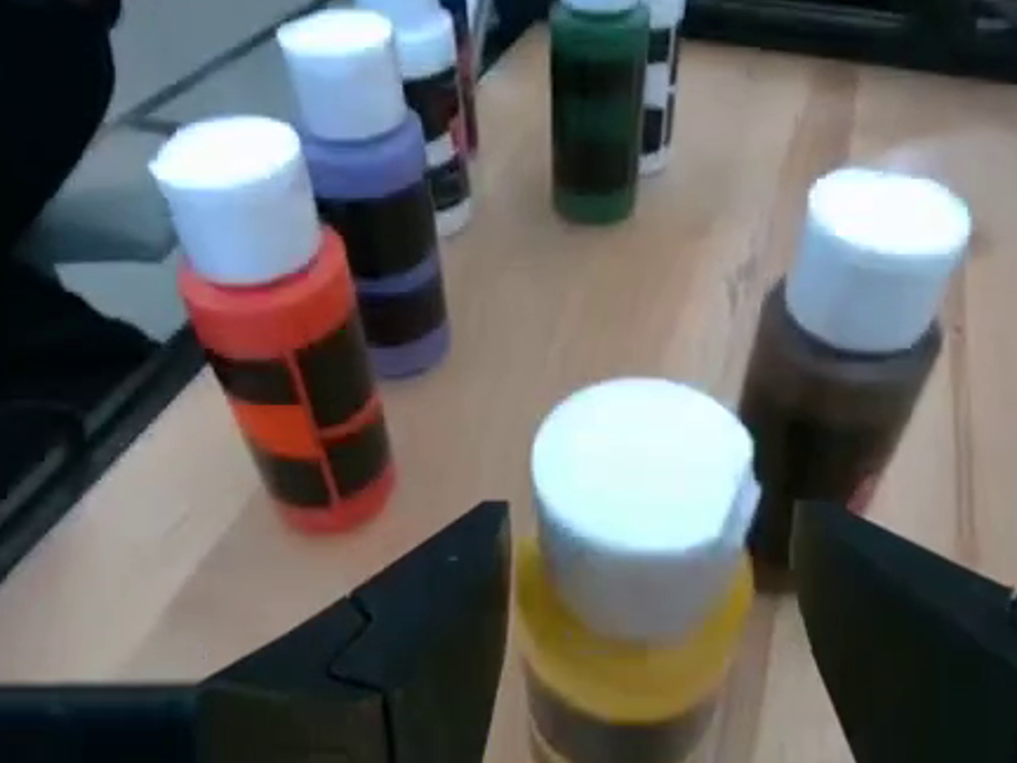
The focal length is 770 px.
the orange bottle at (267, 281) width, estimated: 3.0 centimeters
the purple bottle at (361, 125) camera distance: 18.0 centimeters
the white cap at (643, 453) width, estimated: 2.4 centimeters
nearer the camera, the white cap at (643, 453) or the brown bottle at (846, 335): the white cap
